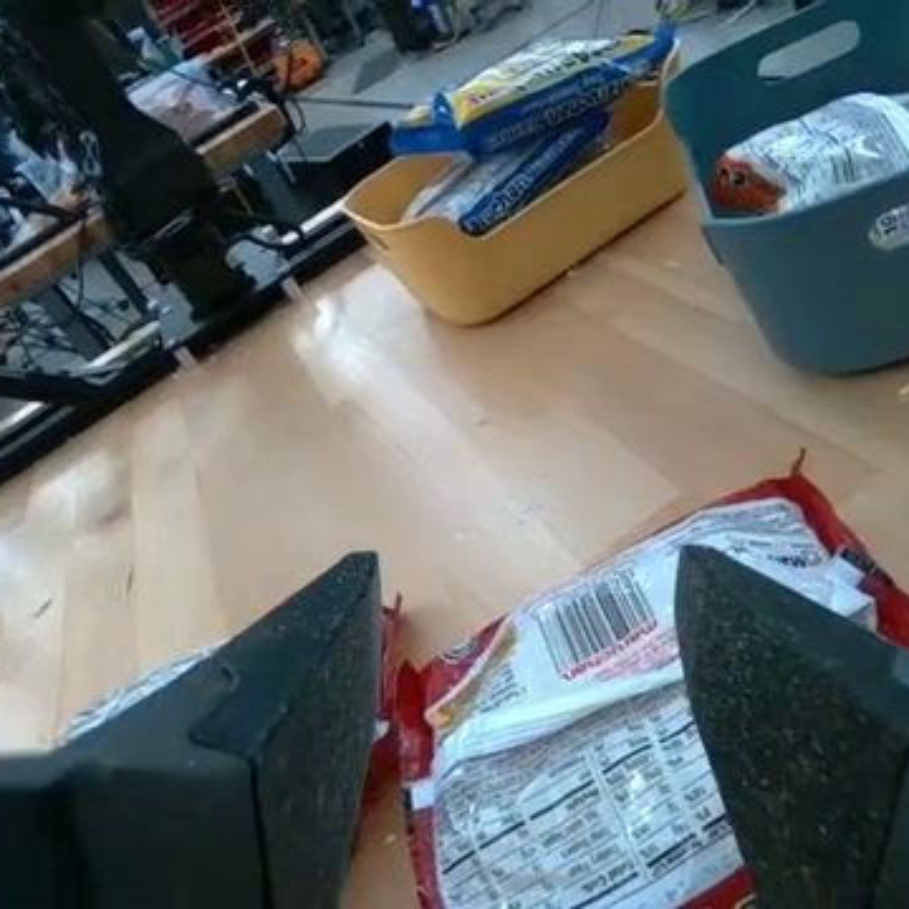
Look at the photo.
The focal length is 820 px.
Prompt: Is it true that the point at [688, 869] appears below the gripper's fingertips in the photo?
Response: yes

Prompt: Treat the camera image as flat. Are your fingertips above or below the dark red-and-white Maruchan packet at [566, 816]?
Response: above

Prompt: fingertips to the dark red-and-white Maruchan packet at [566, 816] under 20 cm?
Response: yes

